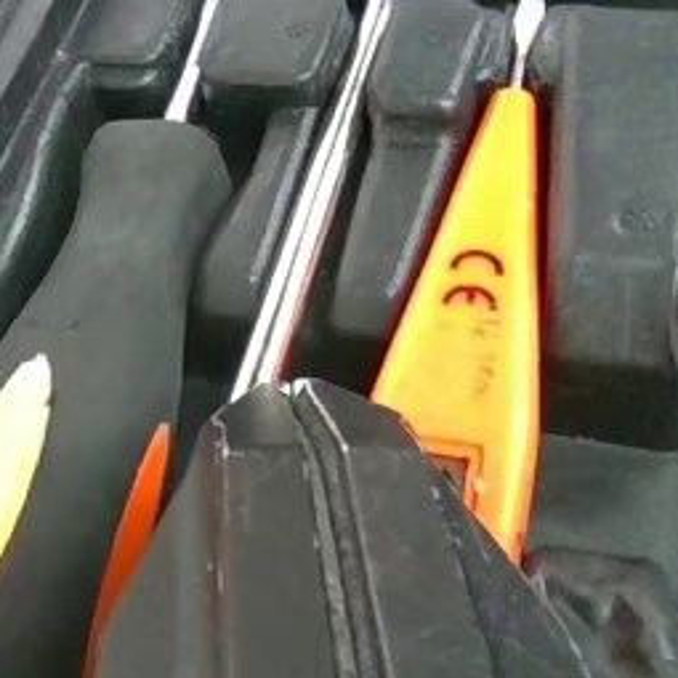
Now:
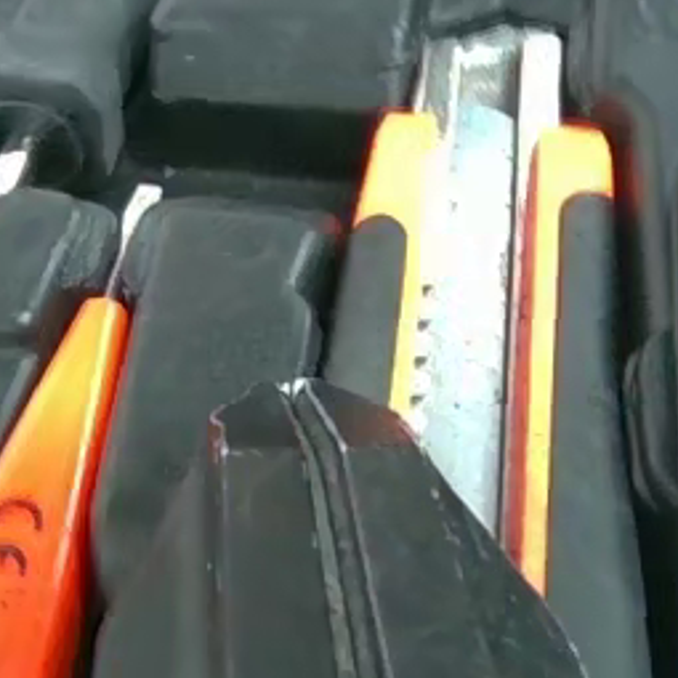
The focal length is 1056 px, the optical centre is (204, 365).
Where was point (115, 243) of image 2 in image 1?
[512, 44]
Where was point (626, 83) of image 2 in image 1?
out of view
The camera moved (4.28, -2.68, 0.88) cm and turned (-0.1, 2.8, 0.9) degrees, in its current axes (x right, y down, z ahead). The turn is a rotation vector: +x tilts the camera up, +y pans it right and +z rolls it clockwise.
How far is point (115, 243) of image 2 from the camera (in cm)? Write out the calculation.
Match in image 1: (512, 44)
Lens distortion: small
With the camera's turn undone = (512, 44) rotated by (0.1, -2.8, -0.9) degrees = (452, 42)
Disparity in x = 452 - 115 = 337 px
Pixels from centre = 452 - 204 = 248 px
Depth = (focal length * move right - pixels from centre * move ahead) / disparity = (1056 * 4.28 - 248 * 0.88) / 337 = (4519.68 - 218.24) / 337 = 4301.44 / 337 = 12.8 cm
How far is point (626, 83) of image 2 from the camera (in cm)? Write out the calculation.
Match in image 1: out of view, so can't triangulate
Depth by eye ~ 12.5 cm
